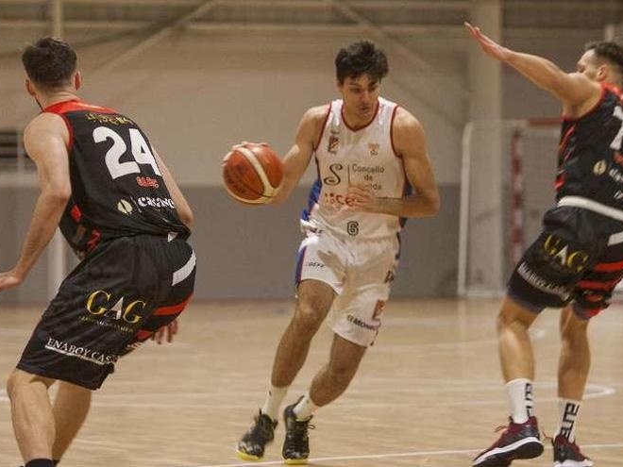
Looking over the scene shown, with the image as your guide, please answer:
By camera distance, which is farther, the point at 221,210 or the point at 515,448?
the point at 221,210

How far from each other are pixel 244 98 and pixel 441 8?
4.13 meters

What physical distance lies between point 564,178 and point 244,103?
3070cm

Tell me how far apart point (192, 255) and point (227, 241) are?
32.1 metres

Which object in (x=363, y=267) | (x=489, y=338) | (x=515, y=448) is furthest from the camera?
(x=489, y=338)

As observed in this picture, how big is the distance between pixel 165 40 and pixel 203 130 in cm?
164

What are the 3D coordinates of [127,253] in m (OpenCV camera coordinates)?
(-0.69, 0.07, 9.48)

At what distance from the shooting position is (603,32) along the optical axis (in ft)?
146

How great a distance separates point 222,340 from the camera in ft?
87.4

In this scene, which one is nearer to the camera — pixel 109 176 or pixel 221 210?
pixel 109 176

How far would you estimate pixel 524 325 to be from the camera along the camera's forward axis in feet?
37.7

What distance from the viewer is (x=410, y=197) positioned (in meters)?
12.7

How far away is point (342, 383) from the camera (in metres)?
12.6

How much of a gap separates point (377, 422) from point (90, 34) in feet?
86.1

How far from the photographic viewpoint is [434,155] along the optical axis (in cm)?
4345

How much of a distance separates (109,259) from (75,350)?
1.29 ft

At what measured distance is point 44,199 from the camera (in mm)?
8935

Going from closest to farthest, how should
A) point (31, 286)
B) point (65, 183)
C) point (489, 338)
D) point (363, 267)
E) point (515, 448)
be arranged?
point (65, 183) → point (515, 448) → point (363, 267) → point (489, 338) → point (31, 286)

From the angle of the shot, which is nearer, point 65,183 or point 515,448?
point 65,183

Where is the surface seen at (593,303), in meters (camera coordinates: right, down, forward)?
(1.30, 0.32, 11.65)

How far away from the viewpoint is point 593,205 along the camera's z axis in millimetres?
11350

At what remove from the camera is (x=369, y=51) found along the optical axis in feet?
40.4

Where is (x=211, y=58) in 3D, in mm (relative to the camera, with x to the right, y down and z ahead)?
(-1653, -2915, 41865)
